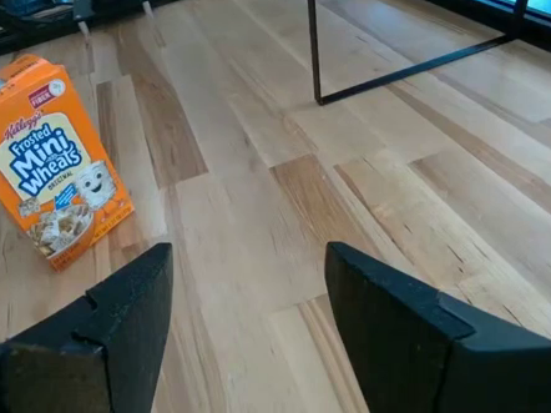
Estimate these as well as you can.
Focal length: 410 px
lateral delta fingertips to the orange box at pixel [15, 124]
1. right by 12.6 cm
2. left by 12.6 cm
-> 2
